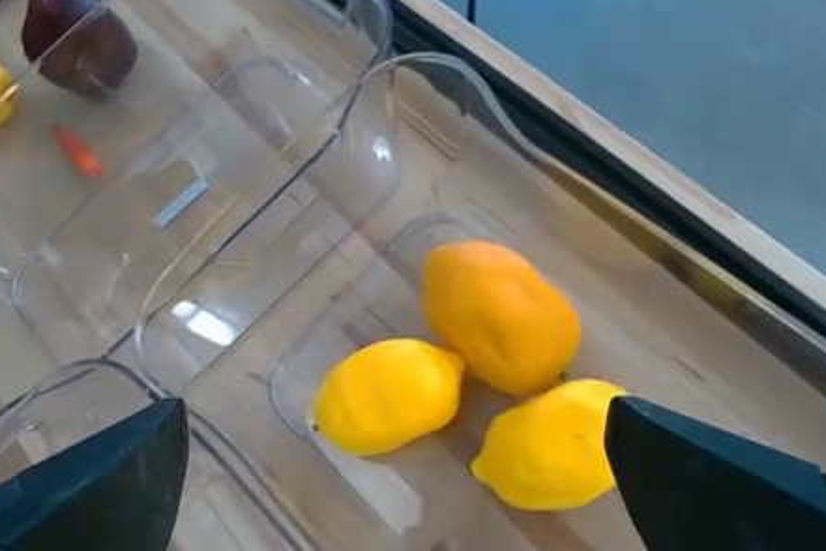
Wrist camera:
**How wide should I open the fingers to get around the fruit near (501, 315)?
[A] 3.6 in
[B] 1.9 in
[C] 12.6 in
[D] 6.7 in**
B

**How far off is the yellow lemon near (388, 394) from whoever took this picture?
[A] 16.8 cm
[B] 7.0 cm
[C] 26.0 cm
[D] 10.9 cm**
C

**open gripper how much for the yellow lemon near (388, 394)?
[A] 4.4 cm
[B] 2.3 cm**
A

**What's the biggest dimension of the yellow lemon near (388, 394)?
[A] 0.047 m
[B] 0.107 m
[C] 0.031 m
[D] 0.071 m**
D

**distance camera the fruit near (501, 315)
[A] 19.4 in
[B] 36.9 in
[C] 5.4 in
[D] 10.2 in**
D

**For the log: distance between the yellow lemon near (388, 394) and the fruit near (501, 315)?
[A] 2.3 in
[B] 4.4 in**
A

